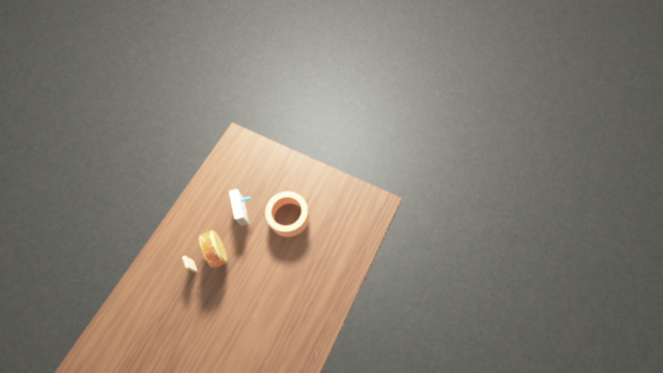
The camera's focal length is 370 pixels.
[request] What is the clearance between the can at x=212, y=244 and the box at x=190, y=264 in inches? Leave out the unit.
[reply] 1.7
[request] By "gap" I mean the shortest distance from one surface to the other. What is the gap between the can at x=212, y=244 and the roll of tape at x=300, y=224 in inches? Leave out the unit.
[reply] 4.9
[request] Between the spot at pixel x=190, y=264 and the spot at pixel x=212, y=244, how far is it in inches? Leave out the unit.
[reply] 3.4
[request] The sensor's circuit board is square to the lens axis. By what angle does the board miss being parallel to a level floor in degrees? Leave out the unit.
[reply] 23
